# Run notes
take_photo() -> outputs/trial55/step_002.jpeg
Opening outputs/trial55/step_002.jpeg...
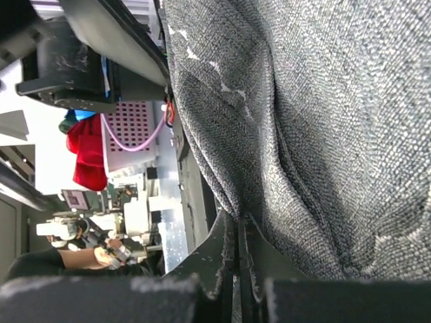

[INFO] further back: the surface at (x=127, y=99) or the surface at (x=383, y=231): surface at (x=127, y=99)
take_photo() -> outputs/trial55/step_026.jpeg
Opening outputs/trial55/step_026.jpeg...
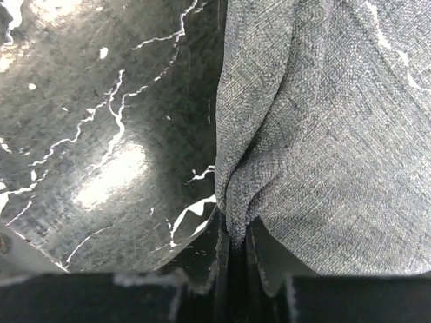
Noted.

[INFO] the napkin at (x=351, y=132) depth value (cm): 14.4
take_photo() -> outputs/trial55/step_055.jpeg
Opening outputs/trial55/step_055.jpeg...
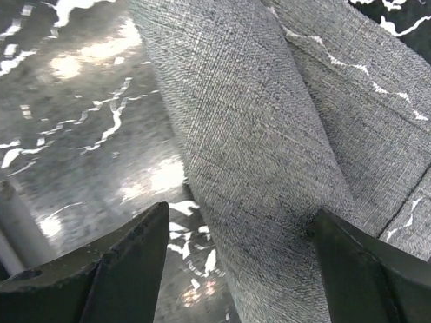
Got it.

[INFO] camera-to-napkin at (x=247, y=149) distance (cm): 13.9
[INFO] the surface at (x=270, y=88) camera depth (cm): 13.5
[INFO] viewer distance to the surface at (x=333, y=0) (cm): 14.4
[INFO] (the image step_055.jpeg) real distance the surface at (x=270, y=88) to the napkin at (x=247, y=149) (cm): 2.6
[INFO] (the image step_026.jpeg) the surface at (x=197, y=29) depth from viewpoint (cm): 13.4
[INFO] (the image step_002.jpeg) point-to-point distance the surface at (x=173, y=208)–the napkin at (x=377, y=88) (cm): 50.7
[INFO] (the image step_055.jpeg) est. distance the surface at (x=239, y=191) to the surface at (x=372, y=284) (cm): 7.2
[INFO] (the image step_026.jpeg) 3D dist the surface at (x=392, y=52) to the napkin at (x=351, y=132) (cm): 3.6
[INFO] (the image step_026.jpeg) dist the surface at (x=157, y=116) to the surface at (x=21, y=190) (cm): 6.5
